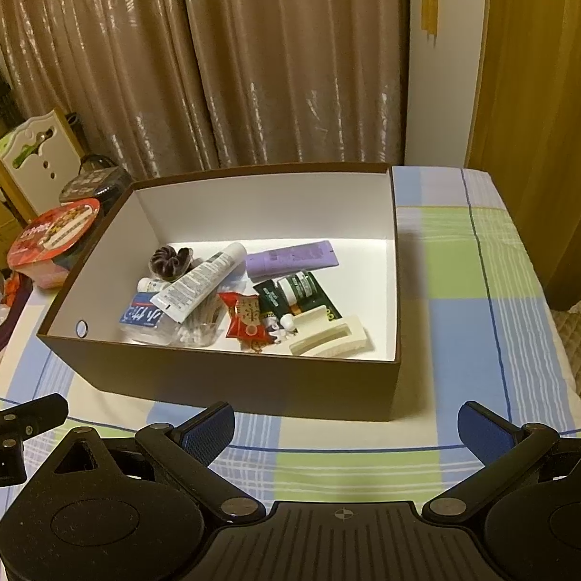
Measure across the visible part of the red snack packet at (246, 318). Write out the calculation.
Actual span ≈ 5.0 cm
Opposite edges: (242, 294), (250, 341)
Span in pixels = sqrt((250 - 242)^2 + (341 - 294)^2) = 48 px
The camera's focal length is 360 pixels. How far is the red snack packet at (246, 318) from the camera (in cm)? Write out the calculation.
Distance from the camera = focal length * actual span / span in pixels = 360 * 5.0 / 48 = 37.5 cm
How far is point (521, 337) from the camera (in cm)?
35.9
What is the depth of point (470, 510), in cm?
5.5
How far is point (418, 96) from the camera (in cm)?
95.8
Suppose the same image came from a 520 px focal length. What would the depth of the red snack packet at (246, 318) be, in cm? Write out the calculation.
Distance from the camera = focal length * actual span / span in pixels = 520 * 5.0 / 48 = 54.2 cm
